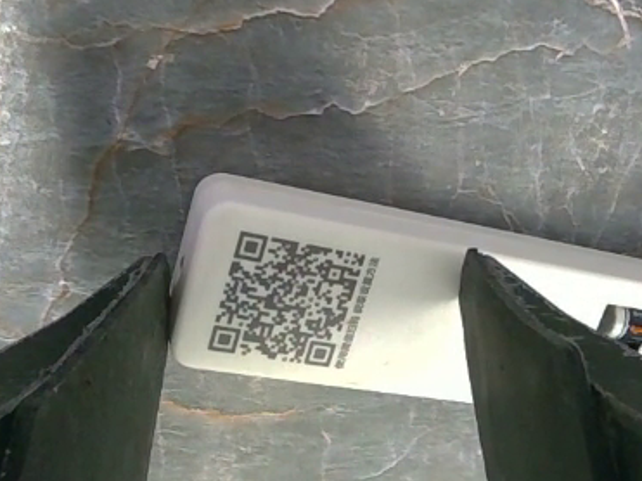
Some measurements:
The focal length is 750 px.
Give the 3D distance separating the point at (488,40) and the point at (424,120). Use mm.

21 millimetres

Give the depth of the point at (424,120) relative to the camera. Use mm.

158 millimetres

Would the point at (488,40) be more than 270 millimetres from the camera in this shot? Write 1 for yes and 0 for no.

0

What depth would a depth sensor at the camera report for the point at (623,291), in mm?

164 millimetres

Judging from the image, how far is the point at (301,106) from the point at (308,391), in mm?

70 millimetres

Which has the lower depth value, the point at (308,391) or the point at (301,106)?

The point at (301,106)

